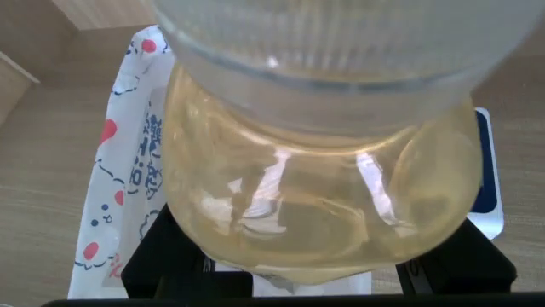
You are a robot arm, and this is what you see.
Looking through the camera, the spot at (34, 135) is about 45.8 cm away.
The spot at (127, 74) is at a depth of 26.3 cm.
The distance from the camera to the bag at (128, 170) is 24.1 cm.
In this image, the depth of the spot at (19, 78) is roughly 48.6 cm.
Of the spot at (121, 226) and the spot at (90, 95), the one in front from the camera's view is the spot at (121, 226).
The camera is separated from the spot at (18, 68) by 48.1 cm.
The segment joining the spot at (90, 95) and the bag at (128, 170) has a length of 33.9 cm.
The distance of the spot at (121, 226) from the spot at (127, 74) is about 14.1 cm.
